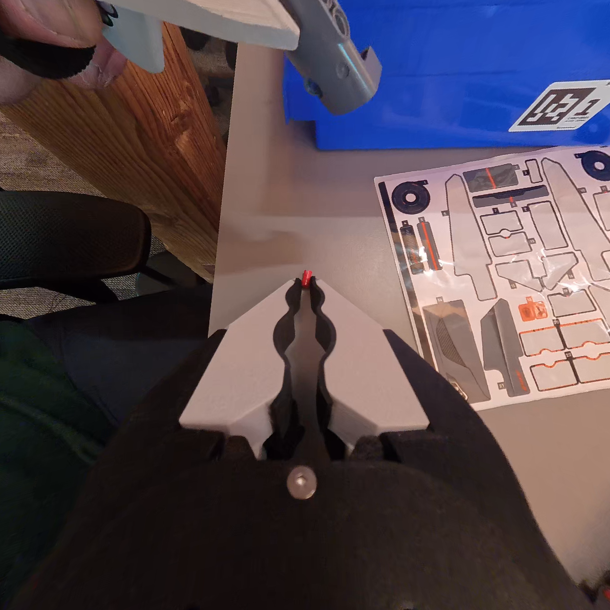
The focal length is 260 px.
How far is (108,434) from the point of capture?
0.195m

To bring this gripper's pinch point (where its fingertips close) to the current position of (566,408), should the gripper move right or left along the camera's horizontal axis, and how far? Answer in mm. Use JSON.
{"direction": "right", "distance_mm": 141}

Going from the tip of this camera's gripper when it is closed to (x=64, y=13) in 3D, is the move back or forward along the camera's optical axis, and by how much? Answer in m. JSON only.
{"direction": "back", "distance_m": 0.080}

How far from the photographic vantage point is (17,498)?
0.134 meters

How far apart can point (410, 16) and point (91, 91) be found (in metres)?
0.324

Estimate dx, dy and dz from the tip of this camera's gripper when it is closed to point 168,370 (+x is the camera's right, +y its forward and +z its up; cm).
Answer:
(-12.5, 8.0, -7.5)

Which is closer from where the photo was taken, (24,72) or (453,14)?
(453,14)

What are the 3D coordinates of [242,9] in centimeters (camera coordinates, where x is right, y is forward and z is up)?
(-1.6, 6.5, 7.5)

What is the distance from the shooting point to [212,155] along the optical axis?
1.468 feet

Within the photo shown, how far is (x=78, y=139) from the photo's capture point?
0.320 meters

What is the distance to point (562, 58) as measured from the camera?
0.113m

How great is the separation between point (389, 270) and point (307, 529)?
13.7 cm

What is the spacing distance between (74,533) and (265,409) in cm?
4.0

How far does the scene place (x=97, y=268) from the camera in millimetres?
226

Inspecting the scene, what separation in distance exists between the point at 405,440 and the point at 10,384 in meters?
0.260

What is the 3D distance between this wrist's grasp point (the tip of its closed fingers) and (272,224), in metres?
0.044

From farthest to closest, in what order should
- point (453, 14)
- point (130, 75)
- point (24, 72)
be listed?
point (130, 75)
point (24, 72)
point (453, 14)

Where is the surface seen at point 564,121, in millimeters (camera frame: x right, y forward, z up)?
(150, 148, 106)

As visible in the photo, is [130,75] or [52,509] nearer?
[52,509]

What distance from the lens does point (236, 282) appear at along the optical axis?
0.157m

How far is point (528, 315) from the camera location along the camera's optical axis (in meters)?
0.148

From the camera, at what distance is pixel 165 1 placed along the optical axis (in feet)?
0.205

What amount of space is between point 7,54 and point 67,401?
20.9cm

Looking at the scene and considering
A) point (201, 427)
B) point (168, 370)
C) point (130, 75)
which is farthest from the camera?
point (130, 75)

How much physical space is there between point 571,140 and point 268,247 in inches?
8.09

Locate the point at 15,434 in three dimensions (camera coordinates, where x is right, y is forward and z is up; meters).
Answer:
(-0.173, 0.153, -0.077)
